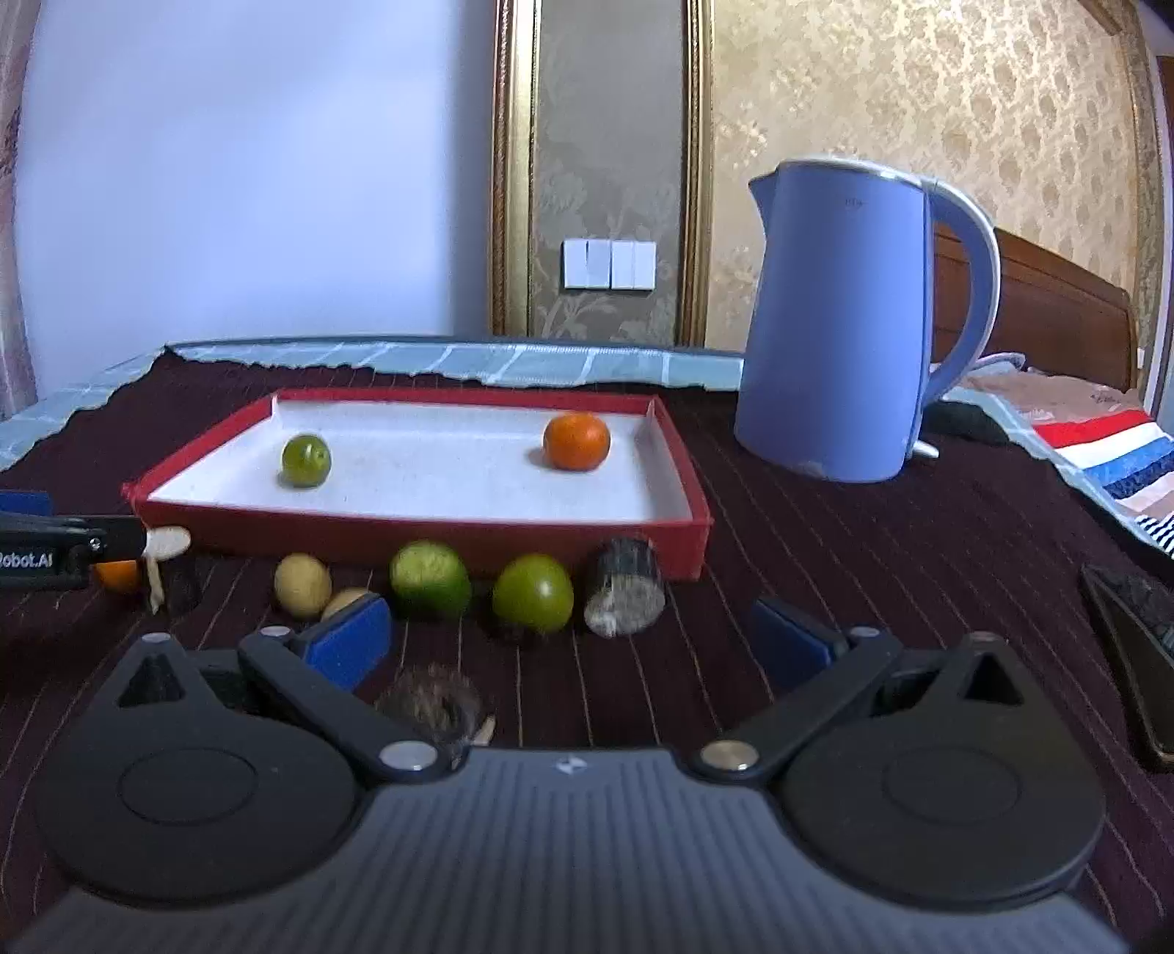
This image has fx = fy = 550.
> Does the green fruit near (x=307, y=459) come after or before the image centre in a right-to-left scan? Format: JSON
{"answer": "after"}
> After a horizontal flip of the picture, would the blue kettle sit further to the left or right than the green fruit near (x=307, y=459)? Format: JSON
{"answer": "left"}
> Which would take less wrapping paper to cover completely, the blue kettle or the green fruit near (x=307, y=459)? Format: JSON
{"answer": "the green fruit"}
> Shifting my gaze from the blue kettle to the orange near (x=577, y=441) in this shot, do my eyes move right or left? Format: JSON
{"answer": "left"}
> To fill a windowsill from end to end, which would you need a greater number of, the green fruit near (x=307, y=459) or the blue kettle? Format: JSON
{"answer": "the green fruit"}
